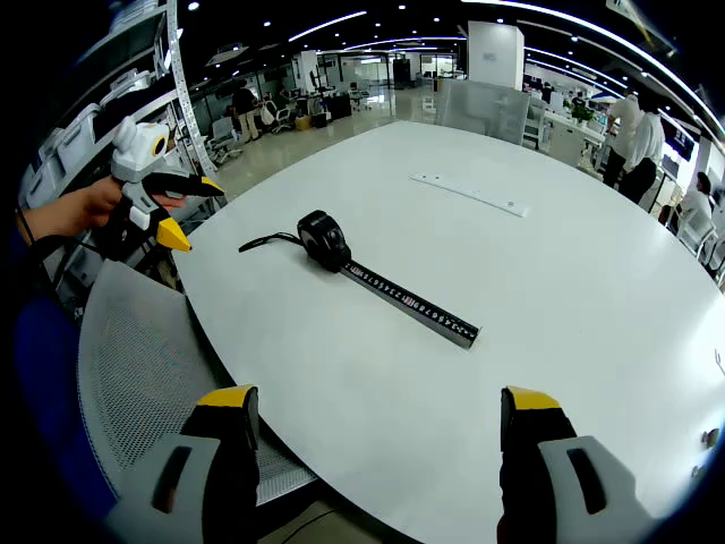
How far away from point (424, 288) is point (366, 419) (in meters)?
0.199

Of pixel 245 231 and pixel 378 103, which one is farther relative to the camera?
pixel 378 103

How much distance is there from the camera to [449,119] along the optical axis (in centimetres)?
97.0

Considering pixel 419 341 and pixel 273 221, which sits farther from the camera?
pixel 273 221

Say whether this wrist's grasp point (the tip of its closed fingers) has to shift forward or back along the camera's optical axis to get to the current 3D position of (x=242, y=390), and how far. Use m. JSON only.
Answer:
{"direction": "back", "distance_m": 0.033}

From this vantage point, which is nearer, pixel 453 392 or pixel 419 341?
pixel 453 392

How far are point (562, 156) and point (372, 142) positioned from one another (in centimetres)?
249.3

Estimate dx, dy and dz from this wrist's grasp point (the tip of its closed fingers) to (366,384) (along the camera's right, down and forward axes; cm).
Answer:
(-1.1, 6.4, 13.7)

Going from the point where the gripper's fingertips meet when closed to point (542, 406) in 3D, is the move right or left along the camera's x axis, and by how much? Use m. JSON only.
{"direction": "right", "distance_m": 0.070}

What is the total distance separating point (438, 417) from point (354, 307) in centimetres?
18.6

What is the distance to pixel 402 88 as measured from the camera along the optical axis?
5.222m

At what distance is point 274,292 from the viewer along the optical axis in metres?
0.371

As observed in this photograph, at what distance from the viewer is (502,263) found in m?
0.362

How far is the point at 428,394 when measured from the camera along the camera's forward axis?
0.810ft

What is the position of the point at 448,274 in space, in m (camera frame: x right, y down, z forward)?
(0.117, -0.005, 0.359)

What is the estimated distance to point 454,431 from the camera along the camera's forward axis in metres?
0.214

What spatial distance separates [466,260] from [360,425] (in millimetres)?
293

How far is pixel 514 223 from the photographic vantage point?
0.427m

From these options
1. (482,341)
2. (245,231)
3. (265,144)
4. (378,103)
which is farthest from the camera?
(378,103)

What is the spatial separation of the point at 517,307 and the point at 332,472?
32.4cm

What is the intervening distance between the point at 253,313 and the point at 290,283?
0.079 metres

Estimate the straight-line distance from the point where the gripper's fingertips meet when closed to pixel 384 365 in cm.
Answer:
15.9

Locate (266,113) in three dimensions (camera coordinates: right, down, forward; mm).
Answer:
(-2393, -3727, 4149)

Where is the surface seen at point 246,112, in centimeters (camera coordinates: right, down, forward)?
(-283.0, -371.7, 391.8)

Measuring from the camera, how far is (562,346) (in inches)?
9.94

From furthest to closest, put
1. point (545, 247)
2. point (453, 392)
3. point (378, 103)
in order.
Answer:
1. point (378, 103)
2. point (545, 247)
3. point (453, 392)

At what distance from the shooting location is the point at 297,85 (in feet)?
14.015
